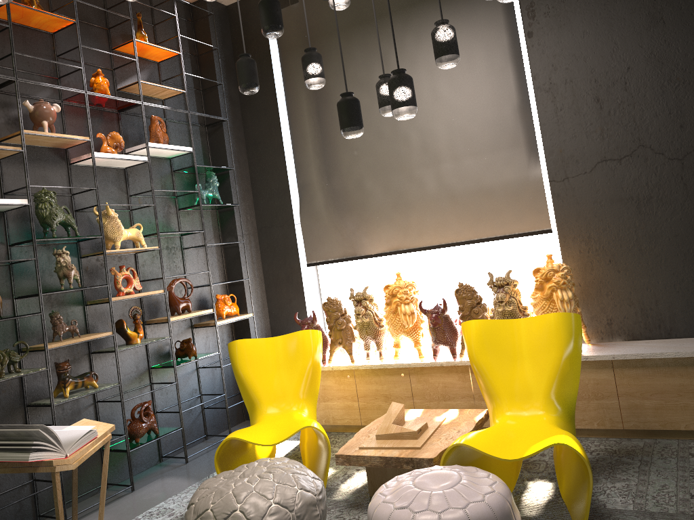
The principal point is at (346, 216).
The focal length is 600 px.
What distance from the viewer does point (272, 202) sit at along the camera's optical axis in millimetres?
5639

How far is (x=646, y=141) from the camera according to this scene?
154 inches

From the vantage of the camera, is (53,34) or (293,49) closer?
(53,34)

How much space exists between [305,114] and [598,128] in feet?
8.27

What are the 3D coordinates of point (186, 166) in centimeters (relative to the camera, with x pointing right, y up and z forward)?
(-142, 45, 530)

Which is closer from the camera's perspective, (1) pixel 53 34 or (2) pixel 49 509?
(2) pixel 49 509

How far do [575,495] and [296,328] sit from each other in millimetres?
3103

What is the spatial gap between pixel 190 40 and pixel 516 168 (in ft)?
10.6

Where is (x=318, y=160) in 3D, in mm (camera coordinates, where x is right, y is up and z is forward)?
(-260, 510, 5408)

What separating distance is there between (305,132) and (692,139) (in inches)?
121

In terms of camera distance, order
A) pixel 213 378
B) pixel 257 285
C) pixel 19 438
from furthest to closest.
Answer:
1. pixel 257 285
2. pixel 213 378
3. pixel 19 438

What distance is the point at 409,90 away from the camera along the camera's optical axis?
279cm

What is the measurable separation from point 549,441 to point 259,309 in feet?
11.2

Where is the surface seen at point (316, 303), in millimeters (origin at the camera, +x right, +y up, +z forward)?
(-283, -818, 5629)

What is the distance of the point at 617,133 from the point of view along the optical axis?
3989 mm

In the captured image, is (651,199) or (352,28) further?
(352,28)

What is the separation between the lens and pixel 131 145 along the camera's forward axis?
4801 millimetres

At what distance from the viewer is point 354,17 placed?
518 cm

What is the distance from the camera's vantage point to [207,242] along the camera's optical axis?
5383 millimetres

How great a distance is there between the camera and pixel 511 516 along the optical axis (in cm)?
229

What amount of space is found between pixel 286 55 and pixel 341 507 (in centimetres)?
386

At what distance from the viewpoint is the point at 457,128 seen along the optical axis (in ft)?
15.6

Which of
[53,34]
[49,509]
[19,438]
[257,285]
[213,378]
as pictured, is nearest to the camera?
[19,438]
